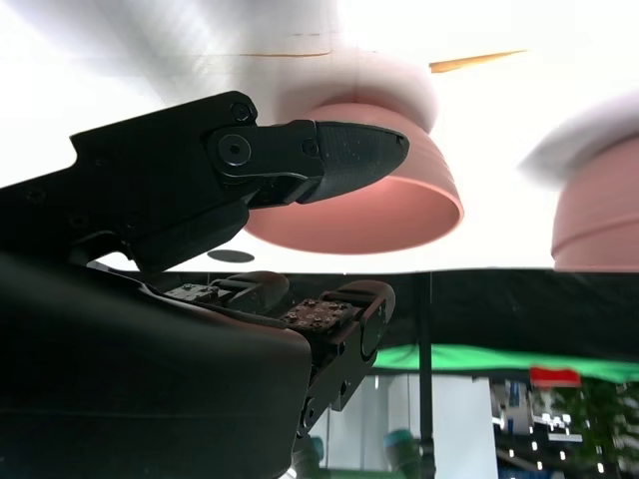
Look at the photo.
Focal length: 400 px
From the lens, the spot at (568, 203) is about twenty-six centimetres away.
From the lens, the spot at (615, 446) is about three hundred eleven centimetres away.
From the lens, the spot at (154, 138) is about eight centimetres away.
From the lens, the spot at (241, 109) is about nine centimetres away.
